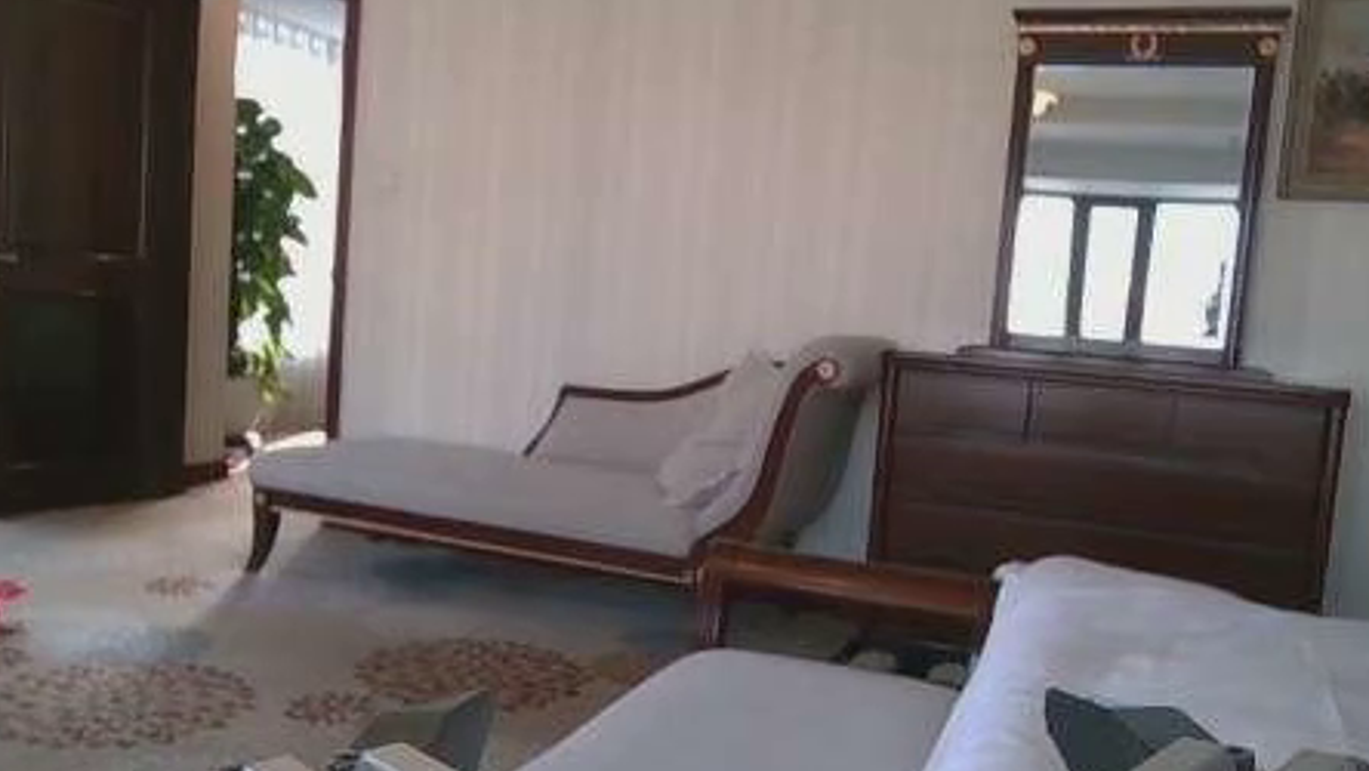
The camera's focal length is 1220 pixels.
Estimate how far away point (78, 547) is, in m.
3.87
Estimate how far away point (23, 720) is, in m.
2.45
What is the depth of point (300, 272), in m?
5.77
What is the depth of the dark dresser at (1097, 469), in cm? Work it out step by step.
Real span: about 113.2 cm
Edges: (879, 445), (1333, 497)
Span in pixels = sqrt((1333 - 879)^2 + (497 - 445)^2) = 457 px
Distance from the camera = focal length * real span / span in pixels = 1220 * 113.2 / 457 = 302.2 cm
